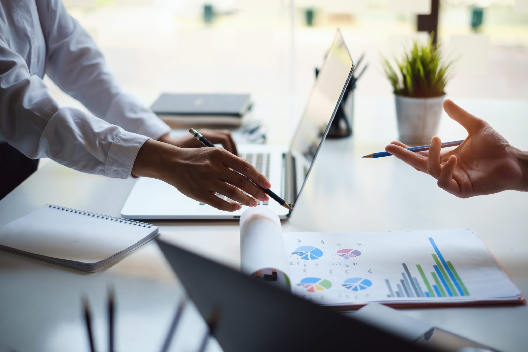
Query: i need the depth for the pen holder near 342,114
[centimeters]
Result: 101.0 cm.
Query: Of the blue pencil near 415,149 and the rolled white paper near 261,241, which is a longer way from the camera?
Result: The blue pencil.
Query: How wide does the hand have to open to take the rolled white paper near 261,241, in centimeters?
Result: 4.4 cm.
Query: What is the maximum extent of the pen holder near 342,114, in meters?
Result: 0.093 m.
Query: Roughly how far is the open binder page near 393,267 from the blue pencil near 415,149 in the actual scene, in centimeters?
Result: 16.6 cm.
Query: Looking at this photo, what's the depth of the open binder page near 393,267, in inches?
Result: 24.3 in.
